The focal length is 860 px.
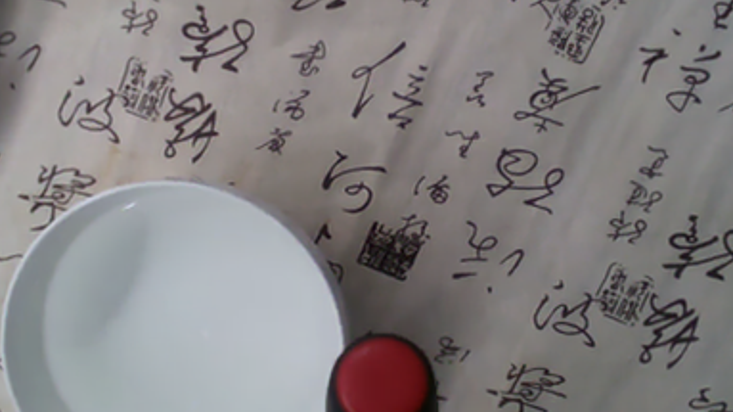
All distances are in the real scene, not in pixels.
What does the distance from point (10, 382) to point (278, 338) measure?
0.471 feet

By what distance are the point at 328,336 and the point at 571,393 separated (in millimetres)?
152

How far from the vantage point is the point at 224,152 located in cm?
51.4

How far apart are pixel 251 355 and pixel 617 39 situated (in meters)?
0.277

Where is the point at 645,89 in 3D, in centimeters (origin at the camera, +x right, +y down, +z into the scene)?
(15.7, -6.6, 48.3)

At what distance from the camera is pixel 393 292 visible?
51.6 centimetres

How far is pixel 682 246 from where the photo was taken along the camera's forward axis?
0.493 metres

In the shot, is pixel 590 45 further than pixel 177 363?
No

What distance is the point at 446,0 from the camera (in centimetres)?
48.8

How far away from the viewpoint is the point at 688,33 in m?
0.476

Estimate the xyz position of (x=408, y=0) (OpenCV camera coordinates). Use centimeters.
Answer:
(2.4, -11.6, 49.0)

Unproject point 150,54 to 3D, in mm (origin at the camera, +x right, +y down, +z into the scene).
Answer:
(-125, -88, 509)

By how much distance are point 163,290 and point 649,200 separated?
0.939ft

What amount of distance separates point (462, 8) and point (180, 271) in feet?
0.722

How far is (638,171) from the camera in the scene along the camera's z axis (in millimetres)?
490

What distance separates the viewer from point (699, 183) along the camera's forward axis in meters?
0.487

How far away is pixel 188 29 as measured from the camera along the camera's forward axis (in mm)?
505

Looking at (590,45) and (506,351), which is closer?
(590,45)

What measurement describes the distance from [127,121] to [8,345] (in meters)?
0.142

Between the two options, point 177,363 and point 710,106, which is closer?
point 710,106

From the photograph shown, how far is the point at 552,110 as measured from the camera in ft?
1.607
